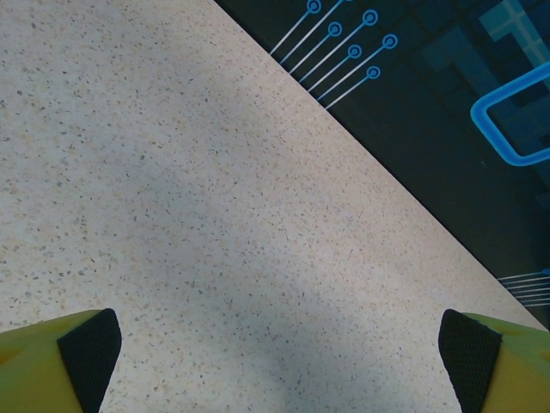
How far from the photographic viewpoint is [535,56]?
36.0 cm

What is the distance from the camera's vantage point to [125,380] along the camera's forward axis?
23.8cm

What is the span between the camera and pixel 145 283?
26.7cm

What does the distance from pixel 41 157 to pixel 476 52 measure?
0.45 m

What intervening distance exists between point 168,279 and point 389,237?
0.33 meters

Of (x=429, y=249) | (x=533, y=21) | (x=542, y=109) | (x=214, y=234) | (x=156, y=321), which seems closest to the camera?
(x=156, y=321)

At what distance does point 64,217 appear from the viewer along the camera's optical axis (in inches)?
9.73

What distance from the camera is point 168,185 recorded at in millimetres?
305

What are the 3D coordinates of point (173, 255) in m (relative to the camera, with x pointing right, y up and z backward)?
(-0.088, -0.042, -0.288)

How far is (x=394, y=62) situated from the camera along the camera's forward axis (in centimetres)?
41.4

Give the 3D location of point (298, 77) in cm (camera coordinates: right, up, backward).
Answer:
(3.3, 18.1, -47.2)

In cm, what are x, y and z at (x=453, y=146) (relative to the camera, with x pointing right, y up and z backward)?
(25.5, 8.5, -47.4)

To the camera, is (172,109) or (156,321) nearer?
(156,321)

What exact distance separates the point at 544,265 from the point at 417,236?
268mm

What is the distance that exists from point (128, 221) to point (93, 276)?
0.165ft

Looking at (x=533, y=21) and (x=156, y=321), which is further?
(x=533, y=21)

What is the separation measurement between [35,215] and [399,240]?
0.45 metres

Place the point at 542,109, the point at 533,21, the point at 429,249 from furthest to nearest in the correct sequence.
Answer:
the point at 429,249 > the point at 542,109 > the point at 533,21

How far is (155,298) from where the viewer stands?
0.879 ft

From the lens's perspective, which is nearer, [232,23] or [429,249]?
[232,23]

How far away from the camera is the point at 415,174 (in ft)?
1.75

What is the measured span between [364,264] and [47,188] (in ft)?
1.16

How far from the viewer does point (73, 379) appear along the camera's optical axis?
0.08m
